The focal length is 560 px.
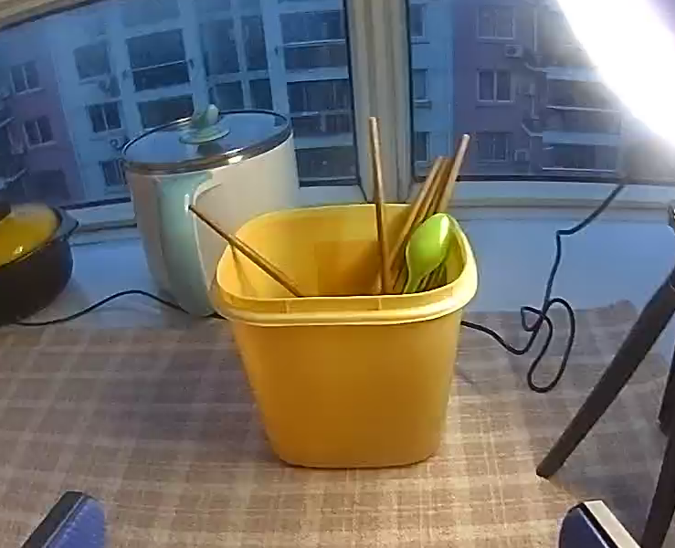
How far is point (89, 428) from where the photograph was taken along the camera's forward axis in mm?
403

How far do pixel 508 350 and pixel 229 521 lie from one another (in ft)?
0.86

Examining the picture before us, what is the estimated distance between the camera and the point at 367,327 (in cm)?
28.1

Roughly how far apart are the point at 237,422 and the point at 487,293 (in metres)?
0.27

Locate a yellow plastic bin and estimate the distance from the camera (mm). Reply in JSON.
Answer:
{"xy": [352, 359], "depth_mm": 295}

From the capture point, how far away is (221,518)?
32.8 centimetres

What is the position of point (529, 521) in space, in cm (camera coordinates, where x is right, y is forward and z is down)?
(11.9, 30.7, 15.0)

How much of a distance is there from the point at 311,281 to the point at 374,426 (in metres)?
0.11

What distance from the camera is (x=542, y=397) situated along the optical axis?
39.9 centimetres

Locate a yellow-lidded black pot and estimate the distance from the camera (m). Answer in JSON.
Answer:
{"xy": [9, 258], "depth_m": 0.511}

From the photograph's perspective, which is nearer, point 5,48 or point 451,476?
point 451,476

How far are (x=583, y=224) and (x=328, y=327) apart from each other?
18.47 inches

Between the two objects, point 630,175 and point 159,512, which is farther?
point 630,175

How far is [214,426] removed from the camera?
0.40m

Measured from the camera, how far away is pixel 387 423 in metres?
0.33

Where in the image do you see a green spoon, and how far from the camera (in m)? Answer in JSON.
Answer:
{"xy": [431, 247], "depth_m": 0.337}

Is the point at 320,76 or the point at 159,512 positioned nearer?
the point at 159,512

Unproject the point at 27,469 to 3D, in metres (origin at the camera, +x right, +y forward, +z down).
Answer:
(-0.239, 0.366, 0.145)

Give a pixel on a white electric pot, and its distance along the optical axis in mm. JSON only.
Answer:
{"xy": [205, 194], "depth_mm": 467}

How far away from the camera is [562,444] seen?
1.052 feet

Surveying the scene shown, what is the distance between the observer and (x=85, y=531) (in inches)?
3.57
